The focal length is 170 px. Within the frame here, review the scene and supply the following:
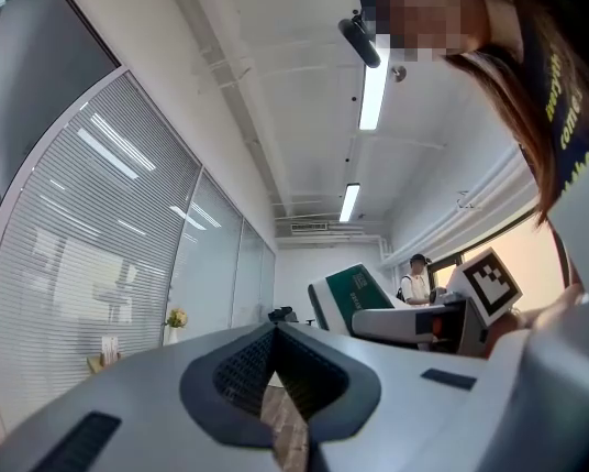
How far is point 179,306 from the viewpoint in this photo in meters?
1.009

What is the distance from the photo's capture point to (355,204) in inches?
141.08

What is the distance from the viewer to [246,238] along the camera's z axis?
2.386 metres

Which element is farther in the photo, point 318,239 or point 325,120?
point 318,239

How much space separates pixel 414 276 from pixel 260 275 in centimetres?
244.1

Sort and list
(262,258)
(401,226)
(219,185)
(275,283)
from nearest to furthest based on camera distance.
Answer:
(219,185) → (262,258) → (401,226) → (275,283)

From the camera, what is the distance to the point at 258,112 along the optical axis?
5.632 feet

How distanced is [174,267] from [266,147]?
2.005 m

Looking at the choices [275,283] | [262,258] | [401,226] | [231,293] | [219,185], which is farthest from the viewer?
[275,283]

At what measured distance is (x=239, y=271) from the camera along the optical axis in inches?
81.77

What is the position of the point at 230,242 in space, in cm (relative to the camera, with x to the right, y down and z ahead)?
(-77.0, 7.6, 188.8)

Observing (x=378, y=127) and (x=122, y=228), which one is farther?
(x=378, y=127)

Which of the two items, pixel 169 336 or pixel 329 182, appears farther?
pixel 329 182

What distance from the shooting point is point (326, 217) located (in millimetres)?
4202

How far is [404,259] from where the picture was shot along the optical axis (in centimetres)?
305.2

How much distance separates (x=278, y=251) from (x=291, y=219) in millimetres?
918

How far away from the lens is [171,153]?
100.3 centimetres

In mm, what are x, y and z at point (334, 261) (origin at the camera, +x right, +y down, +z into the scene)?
(1043, 648, 4235)

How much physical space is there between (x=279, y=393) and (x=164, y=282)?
176.8 centimetres

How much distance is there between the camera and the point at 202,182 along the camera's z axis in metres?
1.390

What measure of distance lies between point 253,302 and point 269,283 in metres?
1.019

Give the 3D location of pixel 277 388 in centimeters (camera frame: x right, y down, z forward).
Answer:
(-16.1, 187.3, 156.6)

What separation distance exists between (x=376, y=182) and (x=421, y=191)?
84.9cm
